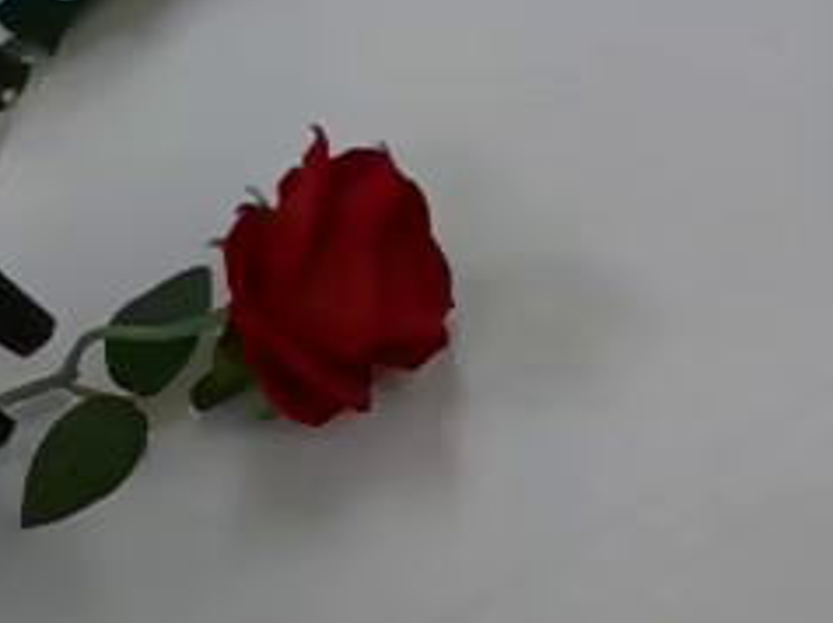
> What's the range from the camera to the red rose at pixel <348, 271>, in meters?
0.430 m or so.
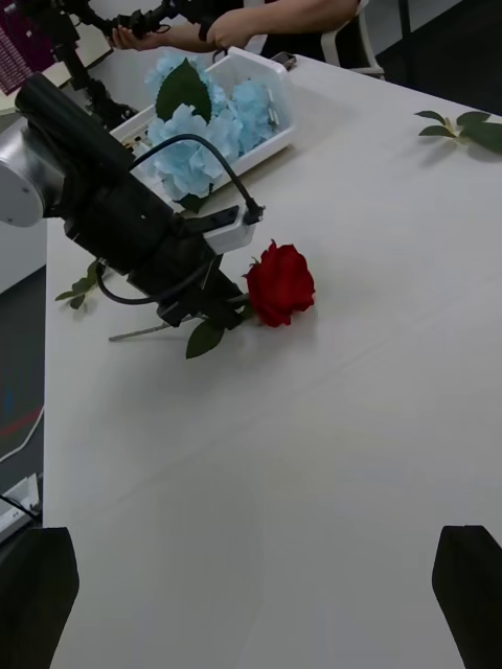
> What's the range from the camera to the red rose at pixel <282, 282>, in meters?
0.430 m or so.
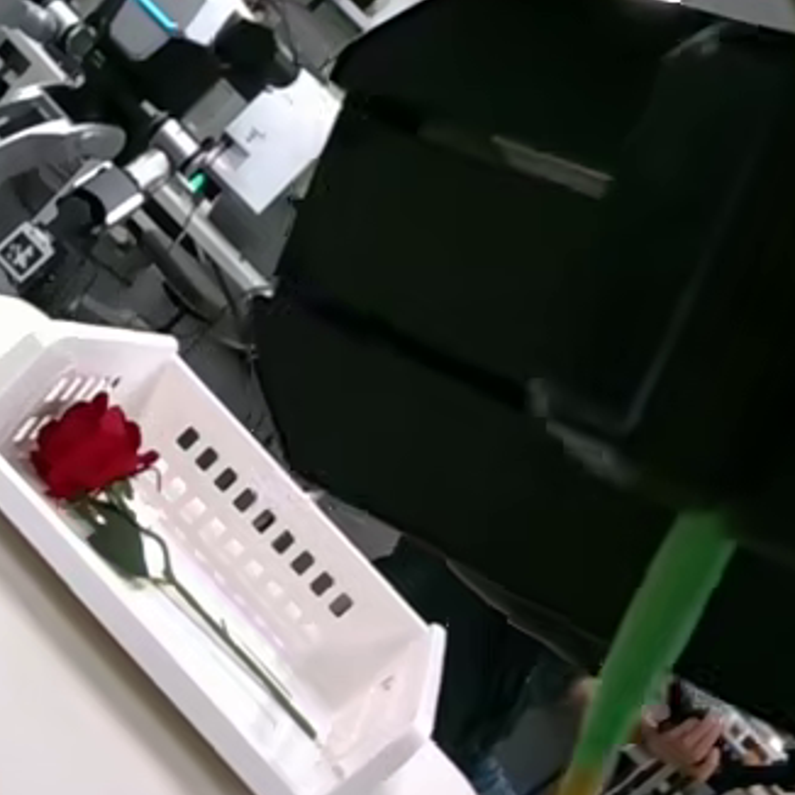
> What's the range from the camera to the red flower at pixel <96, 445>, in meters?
0.693 m or so.
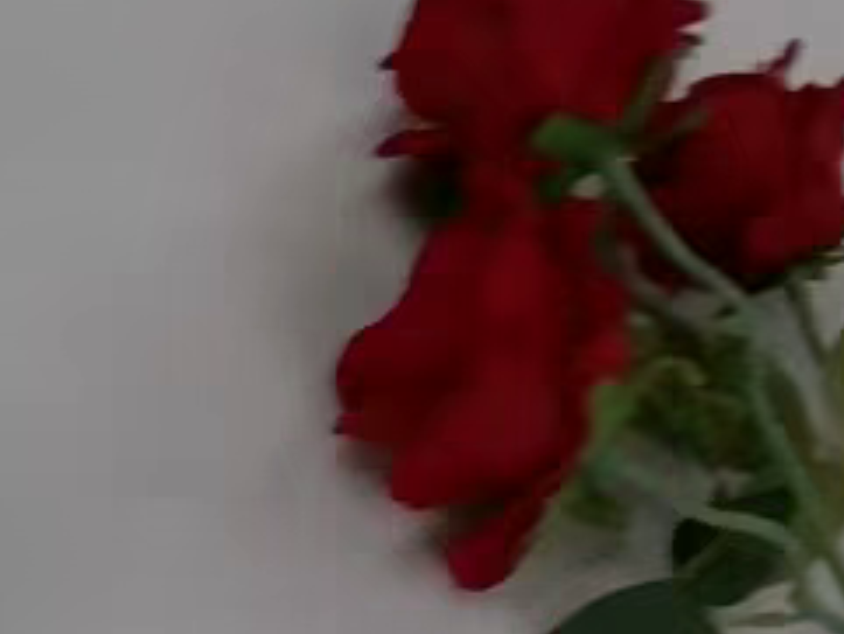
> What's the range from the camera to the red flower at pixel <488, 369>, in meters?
0.312 m or so.
